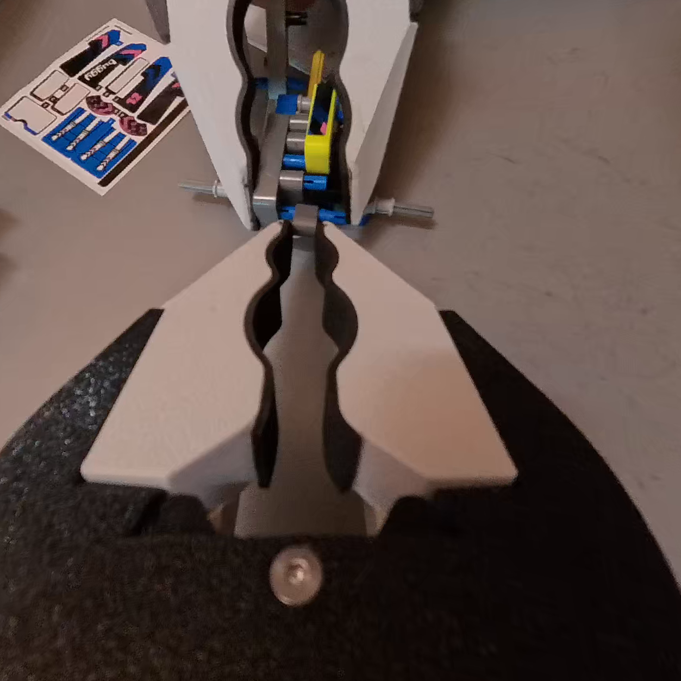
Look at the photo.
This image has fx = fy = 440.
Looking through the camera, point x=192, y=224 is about 17.5 centimeters away.
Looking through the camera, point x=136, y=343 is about 8.5 centimeters away.
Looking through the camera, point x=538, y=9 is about 21.6 centimeters away.
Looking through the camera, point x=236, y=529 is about 14.9 centimeters away.
